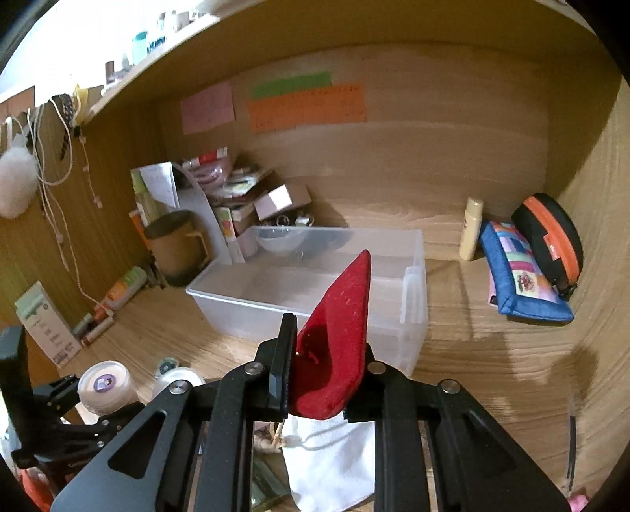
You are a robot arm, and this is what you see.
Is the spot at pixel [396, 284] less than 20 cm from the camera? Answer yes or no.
no
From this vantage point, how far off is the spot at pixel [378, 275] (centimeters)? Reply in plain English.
The depth of the spot at pixel [378, 275] is 33 cm.
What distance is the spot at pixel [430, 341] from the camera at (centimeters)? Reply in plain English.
The spot at pixel [430, 341] lies at roughly 24 cm from the camera.
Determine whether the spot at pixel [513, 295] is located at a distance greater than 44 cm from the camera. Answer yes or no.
no
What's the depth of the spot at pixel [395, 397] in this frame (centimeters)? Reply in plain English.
The estimated depth of the spot at pixel [395, 397] from the camera is 6 cm.
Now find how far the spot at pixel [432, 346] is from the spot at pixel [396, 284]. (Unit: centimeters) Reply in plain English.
The distance from the spot at pixel [396, 284] to the spot at pixel [432, 346] is 11 cm.
